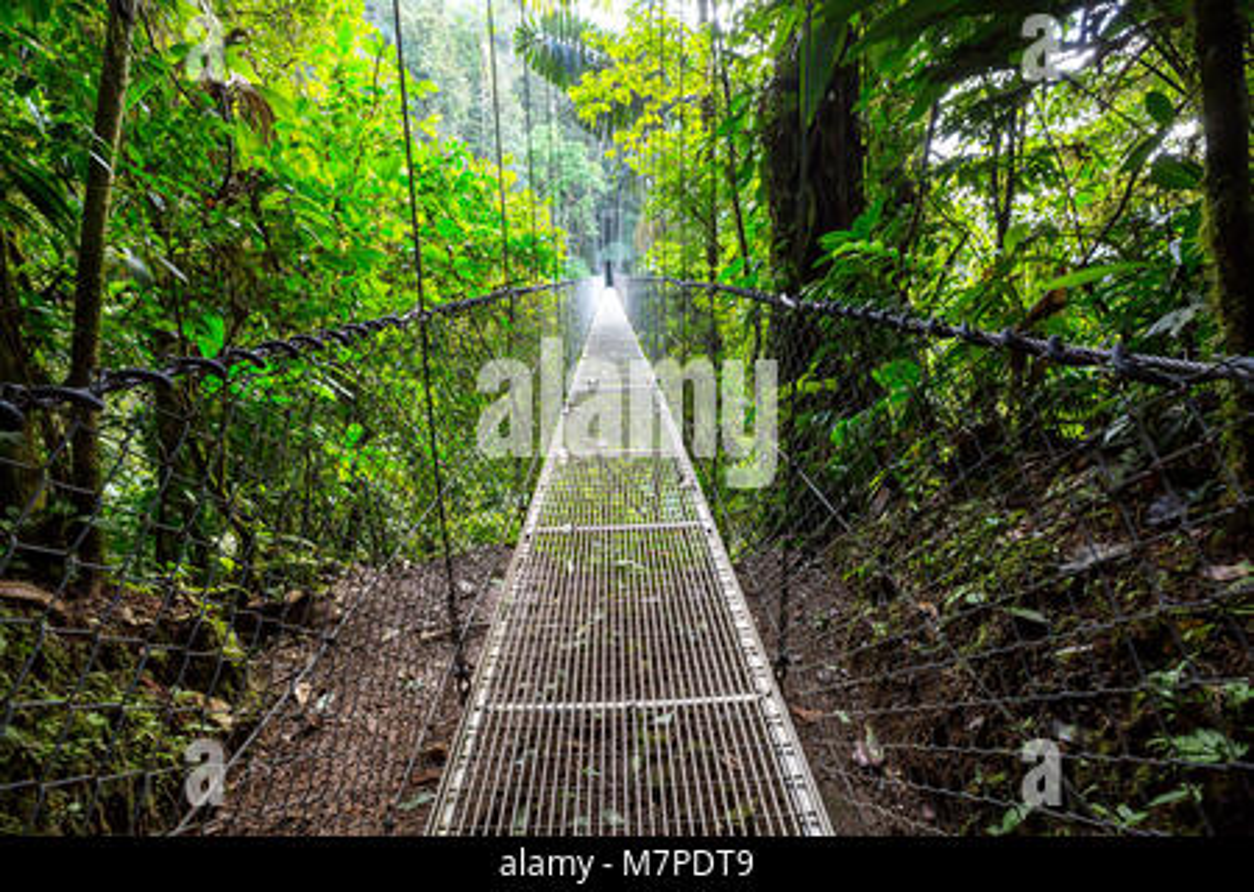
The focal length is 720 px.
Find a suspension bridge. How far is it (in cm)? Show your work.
Position in the image: (622, 656)
Edge pixels: (606, 299), (633, 834)
Apparent size = √((633 − 606)² + (834 − 299)²) = 536 px
True size ≈ 250.0 cm
Distance from the camera = focal length × true size ÷ apparent size = 720 × 250.0 ÷ 536 = 335.8 cm
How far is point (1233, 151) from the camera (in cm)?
202.0
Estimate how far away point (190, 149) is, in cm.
370.7
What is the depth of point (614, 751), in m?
2.974
